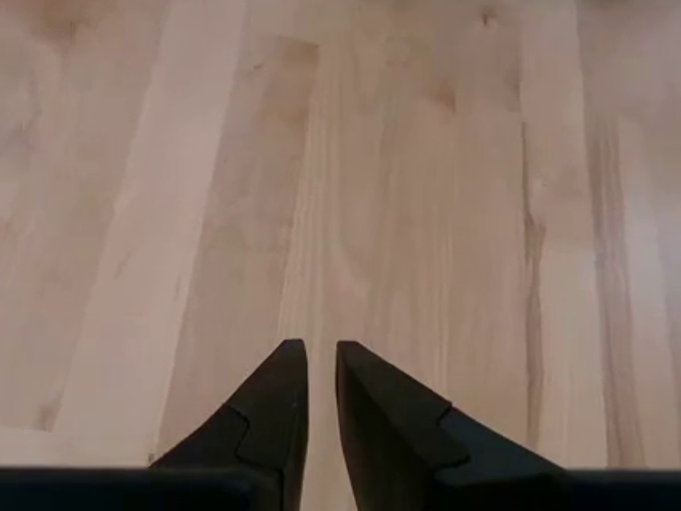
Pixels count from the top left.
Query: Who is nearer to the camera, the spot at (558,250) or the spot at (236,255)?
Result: spot at (236,255)
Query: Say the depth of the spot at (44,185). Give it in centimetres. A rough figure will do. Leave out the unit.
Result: 25
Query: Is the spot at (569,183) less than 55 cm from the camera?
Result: Yes.
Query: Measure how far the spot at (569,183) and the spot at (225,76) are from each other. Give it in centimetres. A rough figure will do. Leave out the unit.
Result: 23
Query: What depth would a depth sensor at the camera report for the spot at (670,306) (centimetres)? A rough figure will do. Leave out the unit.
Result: 34
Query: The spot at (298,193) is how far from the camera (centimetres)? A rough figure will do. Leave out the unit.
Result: 29
